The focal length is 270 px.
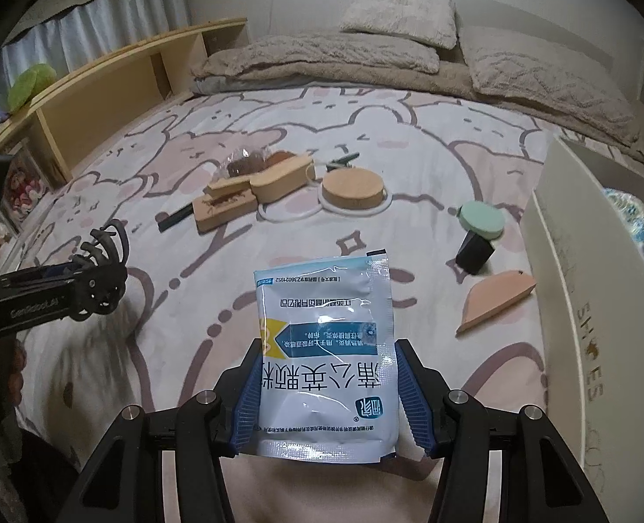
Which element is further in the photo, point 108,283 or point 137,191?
point 137,191

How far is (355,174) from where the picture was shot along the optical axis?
0.292 metres

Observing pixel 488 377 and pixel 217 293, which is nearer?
pixel 488 377

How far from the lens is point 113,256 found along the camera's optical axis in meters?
0.163

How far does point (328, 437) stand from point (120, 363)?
7.87 inches

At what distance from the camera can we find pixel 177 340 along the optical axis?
0.629ft

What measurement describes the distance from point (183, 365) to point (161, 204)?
0.884 ft

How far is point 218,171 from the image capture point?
0.383 m

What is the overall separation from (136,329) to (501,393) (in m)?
0.300

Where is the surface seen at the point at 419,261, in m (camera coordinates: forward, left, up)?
(0.219, -0.082, 0.000)

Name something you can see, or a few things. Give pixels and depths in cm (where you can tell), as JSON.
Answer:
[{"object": "green disc", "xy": [480, 218], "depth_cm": 23.6}, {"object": "white shoe box", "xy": [566, 282]}, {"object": "round wooden lid", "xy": [351, 190], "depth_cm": 27.0}, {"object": "wooden board", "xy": [225, 208], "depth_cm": 28.6}, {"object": "black cube", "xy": [474, 251], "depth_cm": 20.0}, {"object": "peach wedge", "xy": [491, 304], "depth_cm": 16.7}]

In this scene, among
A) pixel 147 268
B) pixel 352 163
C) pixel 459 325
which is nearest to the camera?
pixel 459 325

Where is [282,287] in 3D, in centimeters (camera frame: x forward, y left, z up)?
(12.2, 1.8, -1.2)

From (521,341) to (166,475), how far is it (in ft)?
0.895

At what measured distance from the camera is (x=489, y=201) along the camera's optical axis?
0.268 m

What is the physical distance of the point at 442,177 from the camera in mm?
303

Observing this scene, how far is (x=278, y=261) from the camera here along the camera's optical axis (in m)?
0.238

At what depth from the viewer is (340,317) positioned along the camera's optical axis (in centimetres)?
11.5
